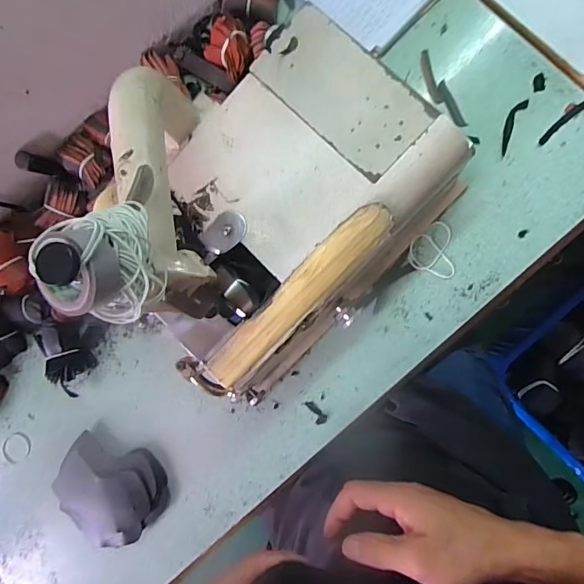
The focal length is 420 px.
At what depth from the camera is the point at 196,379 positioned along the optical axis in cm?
45.5

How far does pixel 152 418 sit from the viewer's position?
58.8 centimetres

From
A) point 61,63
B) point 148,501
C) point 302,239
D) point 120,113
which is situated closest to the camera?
point 120,113

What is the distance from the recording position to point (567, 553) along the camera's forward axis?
0.28 metres

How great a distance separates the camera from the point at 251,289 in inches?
16.80

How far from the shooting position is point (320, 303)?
429mm

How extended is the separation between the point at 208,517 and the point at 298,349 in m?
0.26

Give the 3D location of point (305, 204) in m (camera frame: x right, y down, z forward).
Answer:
(0.013, -0.087, 0.417)

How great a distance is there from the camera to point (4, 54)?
45.1 cm

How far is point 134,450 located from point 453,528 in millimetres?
442

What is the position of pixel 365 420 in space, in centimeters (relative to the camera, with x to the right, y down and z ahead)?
(9.5, 16.5, 54.2)

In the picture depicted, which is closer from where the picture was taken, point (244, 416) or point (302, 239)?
point (302, 239)

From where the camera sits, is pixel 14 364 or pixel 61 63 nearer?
pixel 61 63

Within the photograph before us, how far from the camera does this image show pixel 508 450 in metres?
0.50

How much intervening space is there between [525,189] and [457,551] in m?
0.41

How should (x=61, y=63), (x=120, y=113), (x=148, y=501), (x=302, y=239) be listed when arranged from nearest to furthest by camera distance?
(x=120, y=113) < (x=302, y=239) < (x=61, y=63) < (x=148, y=501)

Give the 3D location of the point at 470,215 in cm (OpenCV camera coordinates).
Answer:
(22.2, -9.5, 52.2)

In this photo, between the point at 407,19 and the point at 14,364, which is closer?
the point at 407,19

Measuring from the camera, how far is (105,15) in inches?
19.58

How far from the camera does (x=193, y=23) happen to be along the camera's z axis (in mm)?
587

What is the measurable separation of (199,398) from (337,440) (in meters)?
0.19

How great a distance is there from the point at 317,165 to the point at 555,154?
307 millimetres

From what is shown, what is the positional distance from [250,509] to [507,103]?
61.3 centimetres
